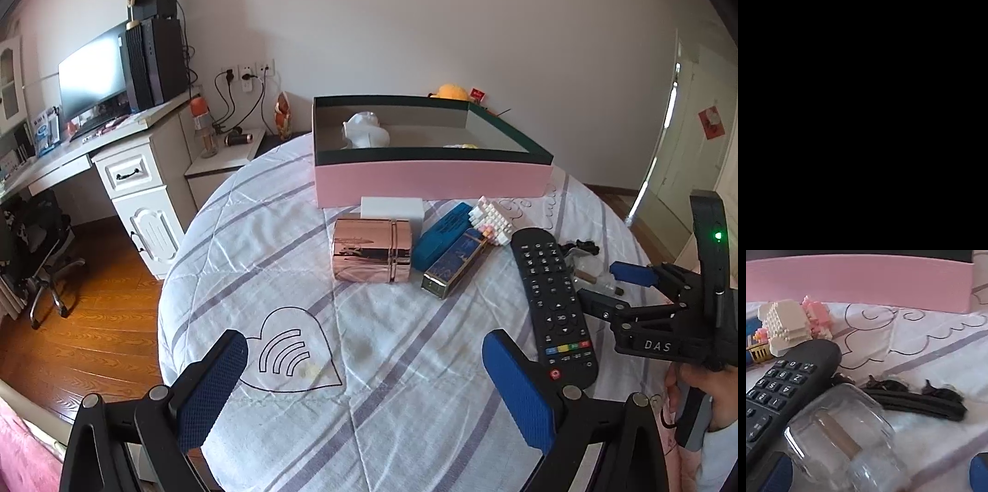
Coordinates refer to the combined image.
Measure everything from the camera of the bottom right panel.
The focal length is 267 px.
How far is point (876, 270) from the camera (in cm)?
19.7
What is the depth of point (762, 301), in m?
0.241
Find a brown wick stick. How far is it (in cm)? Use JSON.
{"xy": [841, 441], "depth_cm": 11.3}
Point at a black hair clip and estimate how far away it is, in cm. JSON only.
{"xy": [915, 400], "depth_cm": 13.5}
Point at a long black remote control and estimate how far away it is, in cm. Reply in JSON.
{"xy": [755, 428], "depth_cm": 11.3}
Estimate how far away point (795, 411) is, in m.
0.123
